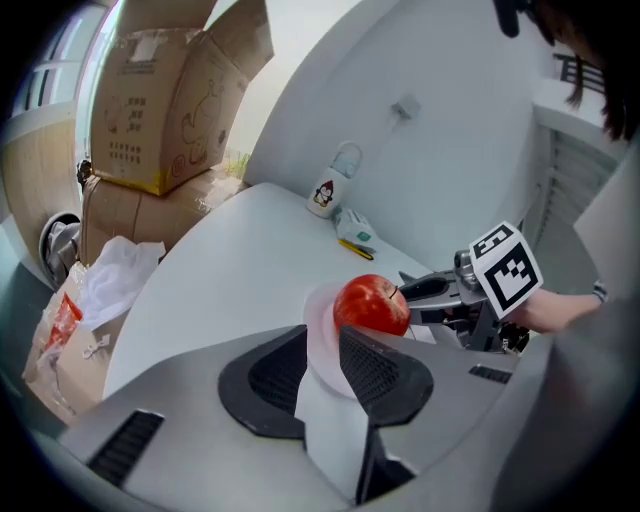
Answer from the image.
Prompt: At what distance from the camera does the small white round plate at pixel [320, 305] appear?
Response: 18.0 cm

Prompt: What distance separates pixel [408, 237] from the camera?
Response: 77.6 cm

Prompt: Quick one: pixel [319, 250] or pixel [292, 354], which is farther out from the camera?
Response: pixel [319, 250]

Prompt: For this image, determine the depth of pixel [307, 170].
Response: 48.6 cm

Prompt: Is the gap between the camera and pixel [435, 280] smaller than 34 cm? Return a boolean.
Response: true

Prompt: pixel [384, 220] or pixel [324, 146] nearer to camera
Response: pixel [324, 146]

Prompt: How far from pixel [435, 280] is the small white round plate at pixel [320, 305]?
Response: 17.5 cm

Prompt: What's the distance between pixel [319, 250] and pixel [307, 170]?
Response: 35.7 cm

